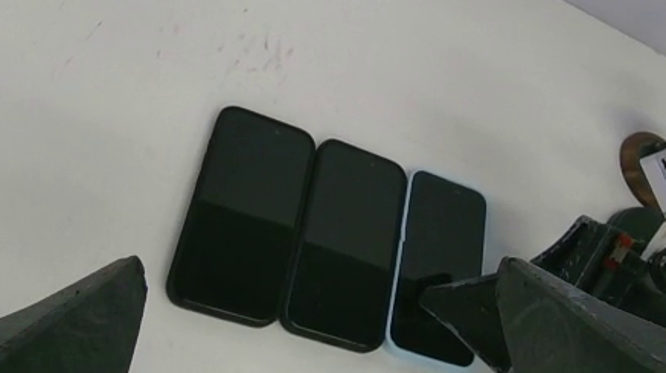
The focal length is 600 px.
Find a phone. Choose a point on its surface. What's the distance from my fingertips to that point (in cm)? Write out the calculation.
Where the fingertips would meet: pixel (320, 272), depth ≈ 14.9 cm
Phone: pixel (236, 245), depth ≈ 39.3 cm
Ahead = object depth − fingertip depth = 39.3 − 14.9 = 24.4 cm
Right of the fingertips ≈ -5.7 cm
Down from the fingertips ≈ 1.1 cm
Total distance = √(ahead² + right² + down²) = √(24.4² + (-5.7)² + 1.1²) = 25.1 cm
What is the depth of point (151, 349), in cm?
35.9
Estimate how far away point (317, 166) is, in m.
0.441
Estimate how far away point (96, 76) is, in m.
0.410
